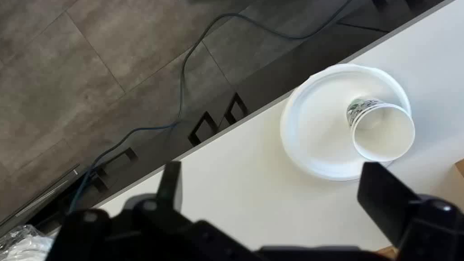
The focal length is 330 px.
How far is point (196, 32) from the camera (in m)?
1.449
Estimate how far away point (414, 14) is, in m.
0.727
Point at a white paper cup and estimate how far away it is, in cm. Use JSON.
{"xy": [381, 123], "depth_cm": 58.5}
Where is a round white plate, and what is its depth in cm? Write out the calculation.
Location: (315, 129)
Endpoints: (299, 167), (378, 69)
Size in pixels = √((378 − 299)² + (167 − 69)²) = 126 px
Real size ≈ 22.2 cm
Depth = focal length × real size / size in pixels = 330 × 22.2 / 126 = 58.1 cm
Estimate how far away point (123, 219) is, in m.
0.116
